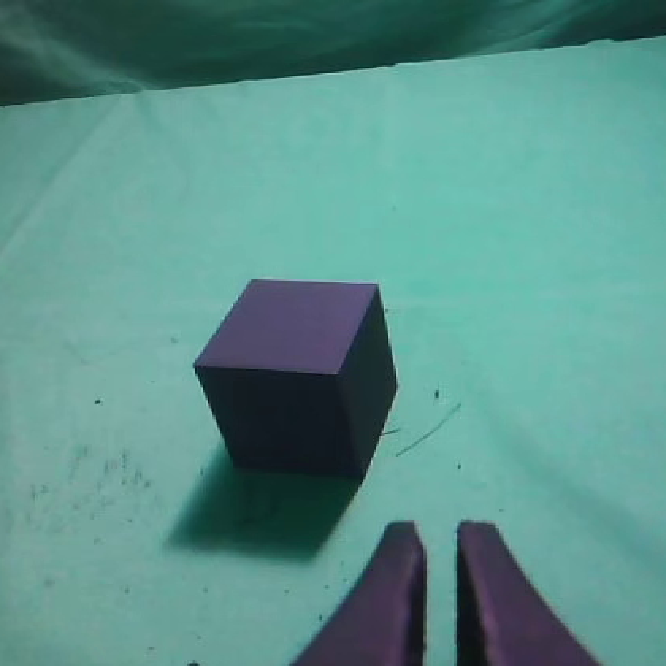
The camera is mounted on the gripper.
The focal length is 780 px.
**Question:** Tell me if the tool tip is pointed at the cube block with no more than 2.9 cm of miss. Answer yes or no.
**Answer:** No

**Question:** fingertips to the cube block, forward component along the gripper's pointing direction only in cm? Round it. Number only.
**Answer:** 15

